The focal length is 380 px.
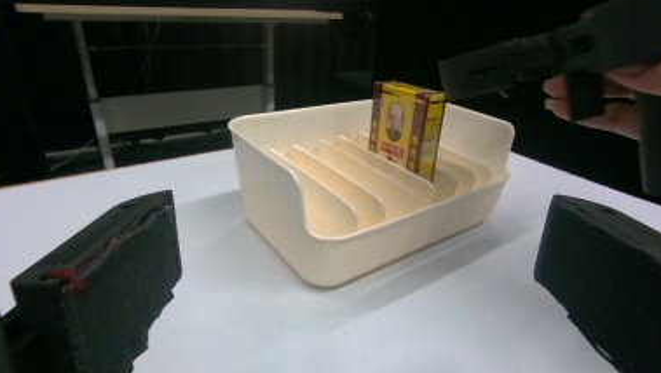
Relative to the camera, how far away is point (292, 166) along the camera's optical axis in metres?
0.313

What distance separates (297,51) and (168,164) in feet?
7.052

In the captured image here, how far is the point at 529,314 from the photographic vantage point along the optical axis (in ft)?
0.864

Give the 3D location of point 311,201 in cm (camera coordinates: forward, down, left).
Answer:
(28.6, 1.1, 1.5)

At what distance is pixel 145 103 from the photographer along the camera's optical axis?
1626 millimetres

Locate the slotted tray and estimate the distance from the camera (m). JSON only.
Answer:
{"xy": [276, 196], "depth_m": 0.261}

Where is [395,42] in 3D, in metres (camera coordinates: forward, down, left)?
(1.463, -0.549, -0.246)

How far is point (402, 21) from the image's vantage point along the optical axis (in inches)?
55.29

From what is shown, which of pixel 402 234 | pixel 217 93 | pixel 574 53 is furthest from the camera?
pixel 217 93

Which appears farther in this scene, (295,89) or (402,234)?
(295,89)

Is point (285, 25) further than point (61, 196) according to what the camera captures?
Yes

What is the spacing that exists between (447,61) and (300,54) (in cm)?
237.0

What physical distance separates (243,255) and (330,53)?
2.446 metres

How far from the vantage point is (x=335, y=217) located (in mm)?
269

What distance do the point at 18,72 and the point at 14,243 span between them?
4.342 feet

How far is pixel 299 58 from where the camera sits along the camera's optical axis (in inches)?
96.82

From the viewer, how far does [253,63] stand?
215.1 cm

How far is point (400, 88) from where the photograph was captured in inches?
12.02
